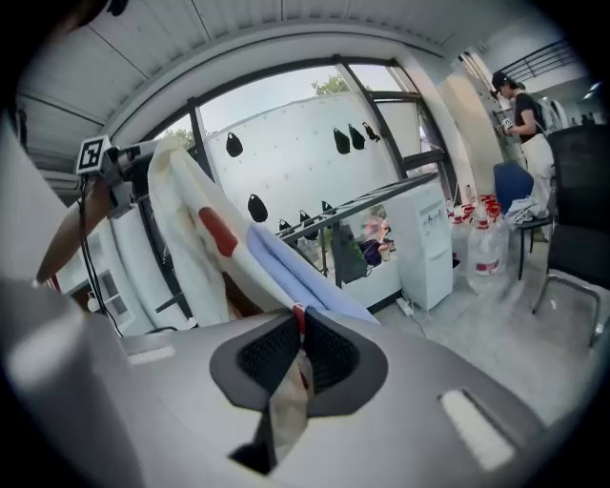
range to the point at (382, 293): 103 centimetres
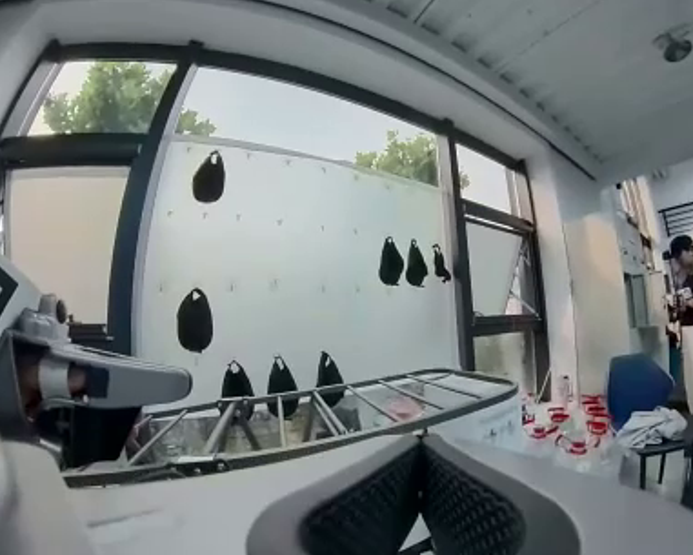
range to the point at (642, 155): 173 centimetres
